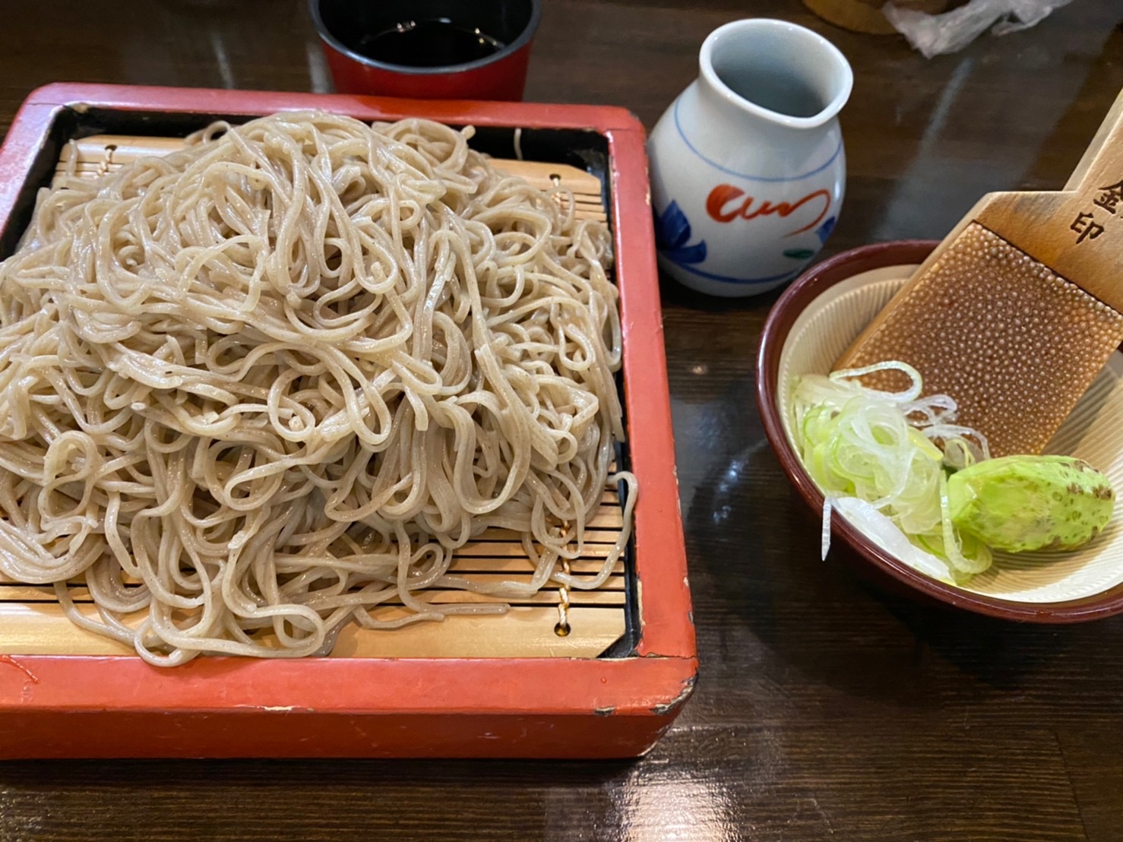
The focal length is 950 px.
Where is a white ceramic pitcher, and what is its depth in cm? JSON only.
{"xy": [751, 159], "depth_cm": 32.3}
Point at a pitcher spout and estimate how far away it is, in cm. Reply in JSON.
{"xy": [776, 72], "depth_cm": 34.2}
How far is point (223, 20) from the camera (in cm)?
46.8
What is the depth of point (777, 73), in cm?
34.2
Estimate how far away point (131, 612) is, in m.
0.257
